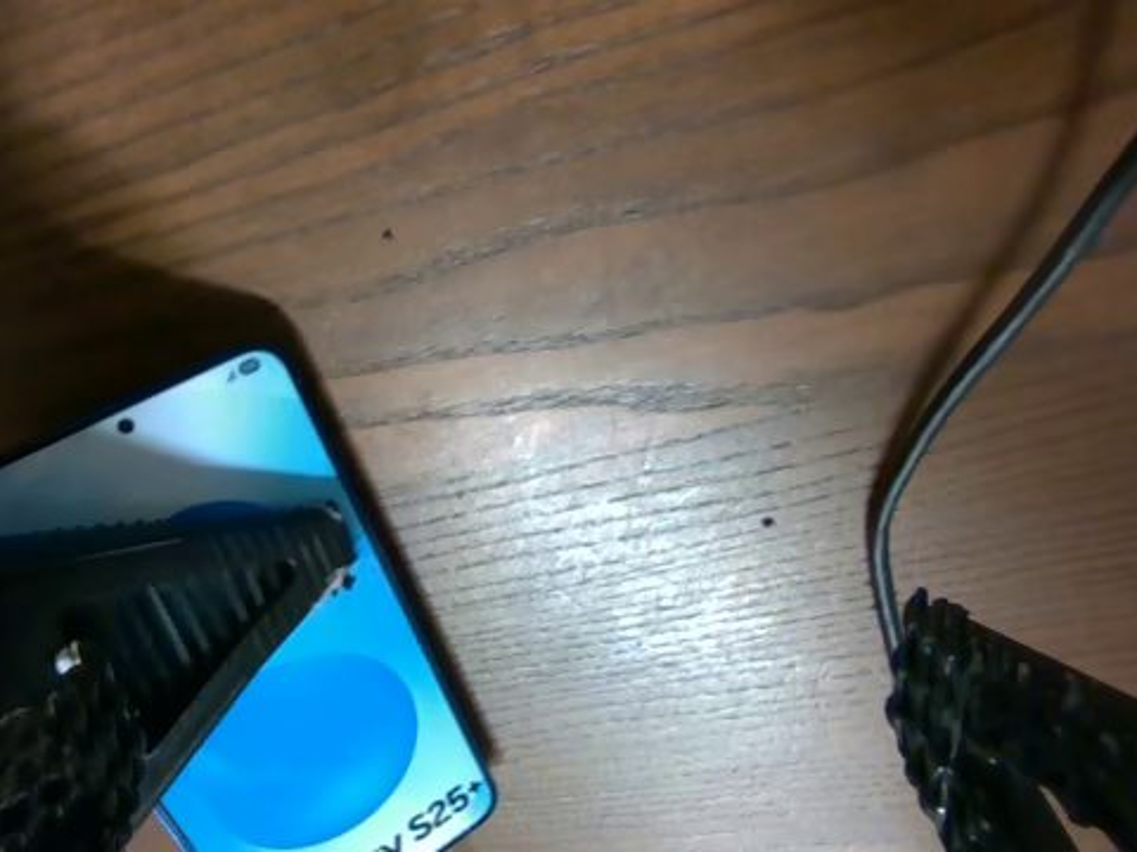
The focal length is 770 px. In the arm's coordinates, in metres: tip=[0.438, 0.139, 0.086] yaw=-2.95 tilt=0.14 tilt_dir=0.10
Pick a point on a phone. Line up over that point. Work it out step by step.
Phone: pixel (337, 765)
Where the gripper would land: (543, 414)
Error right in the image ≈ -0.048 m
Error up in the image ≈ -0.092 m
Image right, in the arm's axes = (cos(yaw), sin(yaw)) = (cos(-2.95), sin(-2.95)) = (-0.982, -0.190)
Image up, in the arm's axes = (-sin(yaw), cos(yaw)) = (0.190, -0.982)
Move = error right * image right + error up * image up = -0.048 * (-0.982, -0.190) + (-0.092) * (0.190, -0.982) = (0.030, 0.099) m
Target = tip + move = (0.438, 0.139) + (0.030, 0.099) = (0.468, 0.238) m
Length of the move = sqrt(0.030^2 + 0.099^2) = 0.103 m
Lined up already (within 0.02 m)? 0.103 >= 0.02, so no
